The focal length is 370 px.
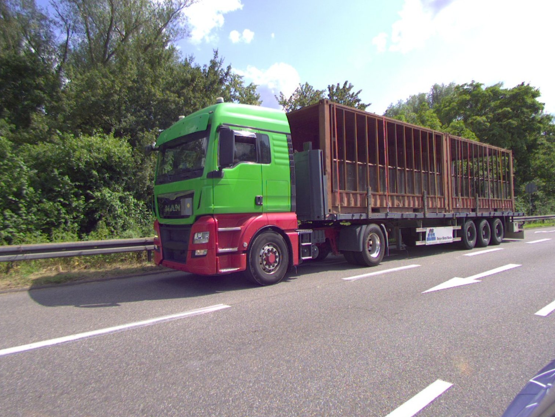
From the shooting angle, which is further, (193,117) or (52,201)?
(52,201)

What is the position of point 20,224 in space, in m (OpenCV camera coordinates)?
(-7.28, 0.45, 9.84)

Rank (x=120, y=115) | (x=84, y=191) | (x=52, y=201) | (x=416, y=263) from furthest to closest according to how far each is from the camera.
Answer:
(x=120, y=115), (x=84, y=191), (x=52, y=201), (x=416, y=263)

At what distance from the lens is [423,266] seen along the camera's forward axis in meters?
9.28

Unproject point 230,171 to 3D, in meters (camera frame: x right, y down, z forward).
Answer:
(-0.87, -0.66, 6.63)

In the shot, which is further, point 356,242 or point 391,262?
point 391,262

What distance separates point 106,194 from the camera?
11549mm

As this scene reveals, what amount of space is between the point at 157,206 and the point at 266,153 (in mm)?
2788

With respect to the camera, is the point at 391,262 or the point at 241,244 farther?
the point at 391,262

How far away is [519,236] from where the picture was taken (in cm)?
1753

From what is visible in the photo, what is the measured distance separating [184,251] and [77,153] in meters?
6.54

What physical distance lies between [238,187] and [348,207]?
3.41 metres

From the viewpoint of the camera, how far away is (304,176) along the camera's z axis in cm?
858

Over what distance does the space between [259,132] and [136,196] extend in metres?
8.01

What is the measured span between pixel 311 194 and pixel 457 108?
35.1 m

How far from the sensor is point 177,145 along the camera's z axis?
7.95m

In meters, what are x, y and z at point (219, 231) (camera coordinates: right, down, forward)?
(-1.03, 0.39, 6.47)

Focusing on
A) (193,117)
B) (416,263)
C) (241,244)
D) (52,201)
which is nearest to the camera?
(241,244)

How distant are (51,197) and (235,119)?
7762mm

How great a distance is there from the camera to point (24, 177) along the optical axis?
35.4ft

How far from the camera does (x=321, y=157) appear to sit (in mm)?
8313

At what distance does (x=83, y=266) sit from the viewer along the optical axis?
858 cm

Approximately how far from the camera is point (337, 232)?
391 inches
